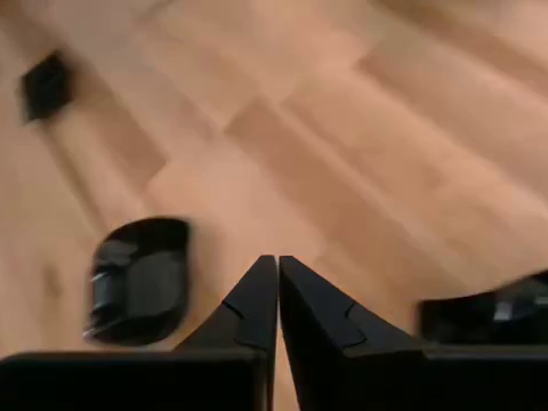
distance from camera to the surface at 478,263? 201 millimeters
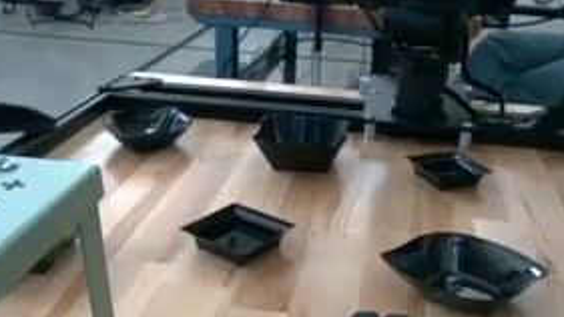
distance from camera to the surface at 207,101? 799 millimeters
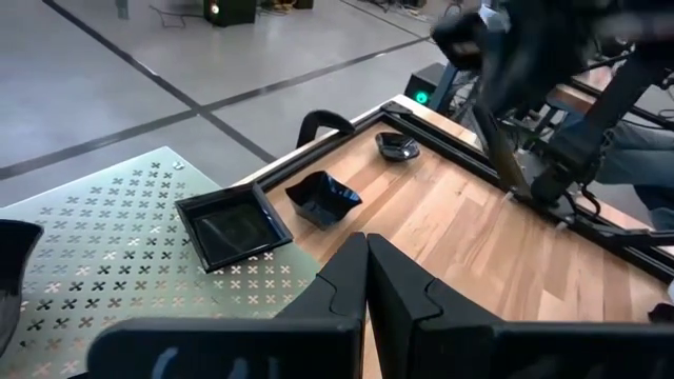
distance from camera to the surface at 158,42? 2788 millimeters
